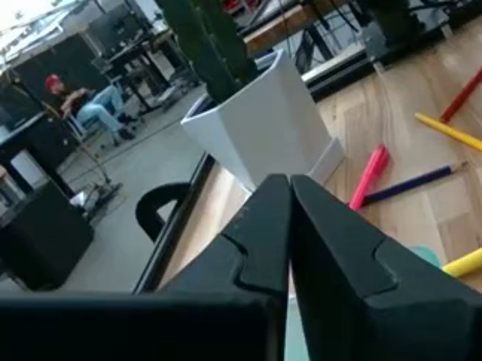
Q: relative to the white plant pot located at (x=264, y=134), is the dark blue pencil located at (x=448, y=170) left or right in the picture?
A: Right
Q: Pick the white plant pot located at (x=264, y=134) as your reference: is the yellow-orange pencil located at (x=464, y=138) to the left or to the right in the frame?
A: Right
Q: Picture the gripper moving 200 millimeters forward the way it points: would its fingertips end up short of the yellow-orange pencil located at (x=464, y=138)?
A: Yes
